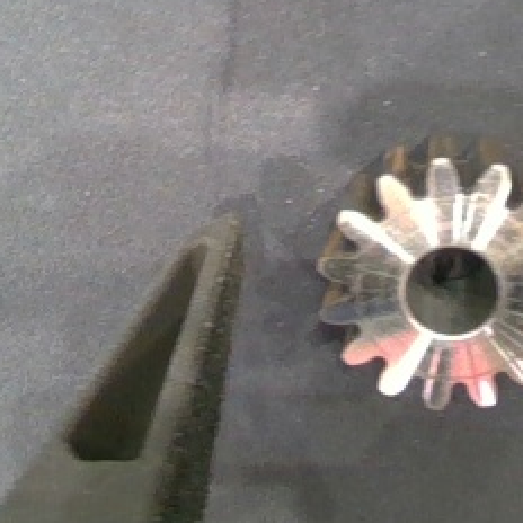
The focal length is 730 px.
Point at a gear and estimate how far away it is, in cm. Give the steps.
Pixel: (456, 298)
Opposite edges: (435, 409), (461, 182)
Span in the image = sqrt((461 - 435)^2 + (409 - 182)^2) = 228 px
Physical span: about 3.9 cm
Distance = focal length * physical span / span in the image = 730 * 3.9 / 228 = 12.5 cm
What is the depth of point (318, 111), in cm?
12.9
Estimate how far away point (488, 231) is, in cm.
11.5
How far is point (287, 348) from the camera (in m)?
0.146
